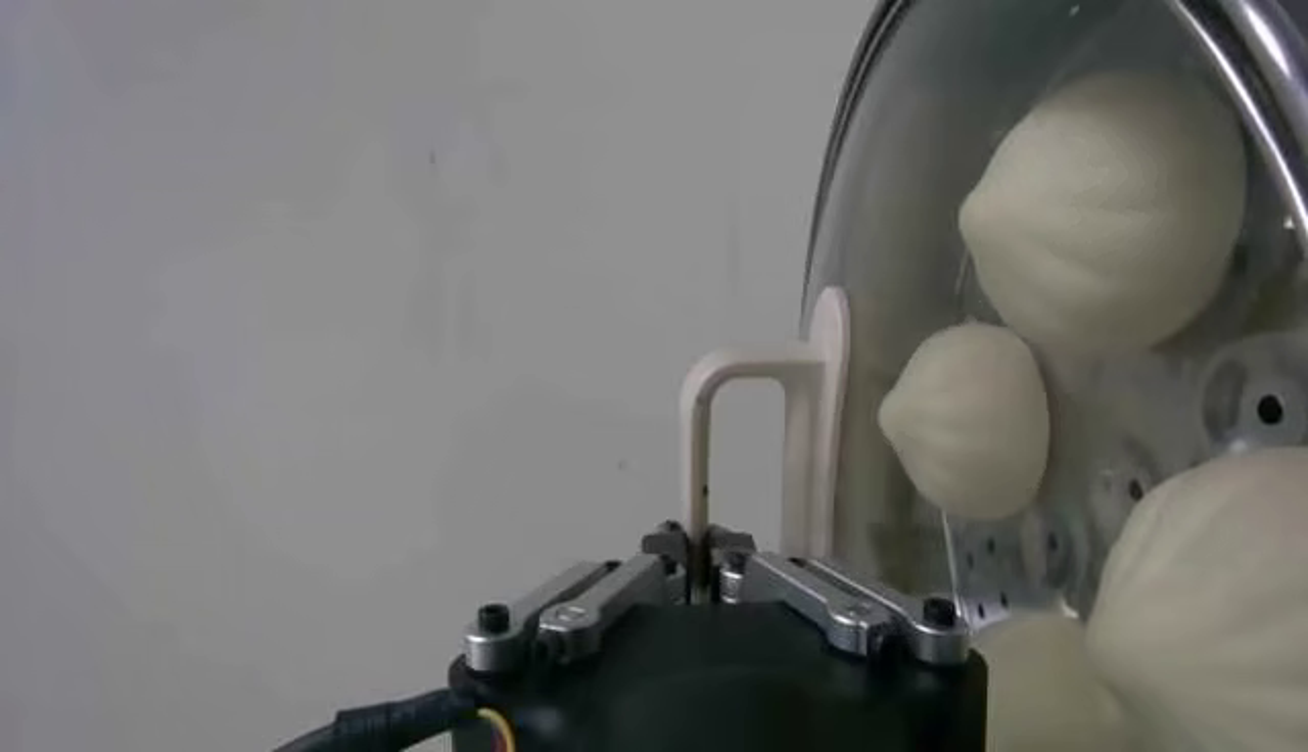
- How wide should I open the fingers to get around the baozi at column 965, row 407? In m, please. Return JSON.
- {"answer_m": 0.057}
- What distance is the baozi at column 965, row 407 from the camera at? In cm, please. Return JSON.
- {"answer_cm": 24.2}
